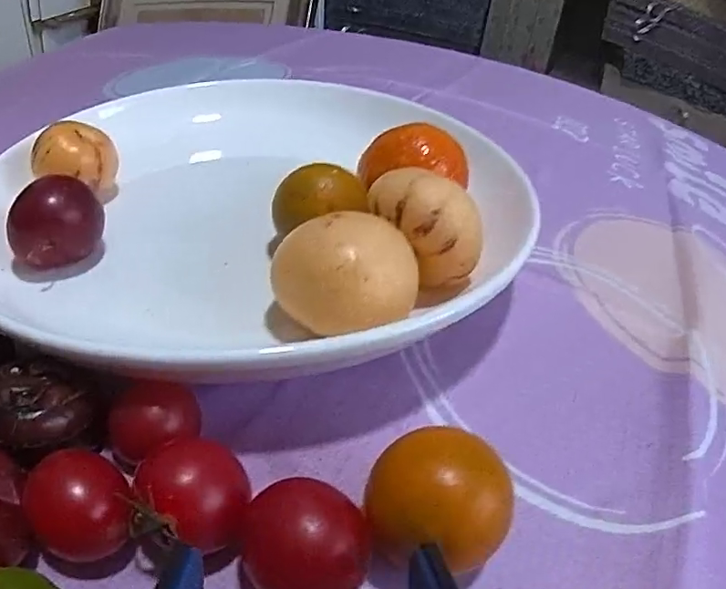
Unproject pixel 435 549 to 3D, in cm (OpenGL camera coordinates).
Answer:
(1.6, -5.2, -10.8)

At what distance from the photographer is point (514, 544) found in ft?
0.485

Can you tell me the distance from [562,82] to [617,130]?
140 mm

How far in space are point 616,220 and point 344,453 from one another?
0.244 metres

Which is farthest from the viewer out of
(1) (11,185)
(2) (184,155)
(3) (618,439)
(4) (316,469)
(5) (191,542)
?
(2) (184,155)

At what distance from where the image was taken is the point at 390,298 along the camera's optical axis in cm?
17.2

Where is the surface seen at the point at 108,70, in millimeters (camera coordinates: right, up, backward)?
(-248, 244, -505)

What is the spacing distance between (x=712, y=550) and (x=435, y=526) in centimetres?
11.1

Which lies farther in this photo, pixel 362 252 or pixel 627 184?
pixel 627 184

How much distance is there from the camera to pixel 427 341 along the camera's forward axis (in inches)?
8.35

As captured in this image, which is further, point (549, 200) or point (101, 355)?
point (549, 200)

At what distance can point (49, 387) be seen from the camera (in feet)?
0.469

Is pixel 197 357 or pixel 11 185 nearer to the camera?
pixel 197 357

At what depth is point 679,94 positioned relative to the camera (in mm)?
1072

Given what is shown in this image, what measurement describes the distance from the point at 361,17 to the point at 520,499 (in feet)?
4.535

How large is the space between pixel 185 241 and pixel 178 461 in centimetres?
13.2

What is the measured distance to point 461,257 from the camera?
0.193 meters

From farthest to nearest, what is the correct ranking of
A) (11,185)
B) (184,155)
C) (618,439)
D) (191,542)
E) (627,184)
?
1. (627,184)
2. (184,155)
3. (11,185)
4. (618,439)
5. (191,542)

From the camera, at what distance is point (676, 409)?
19.7cm

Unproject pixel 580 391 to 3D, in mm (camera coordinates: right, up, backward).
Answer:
(84, -33, -201)

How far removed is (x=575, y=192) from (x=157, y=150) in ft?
0.838

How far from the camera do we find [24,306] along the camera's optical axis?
0.602ft

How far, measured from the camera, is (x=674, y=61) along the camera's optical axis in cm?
104.5
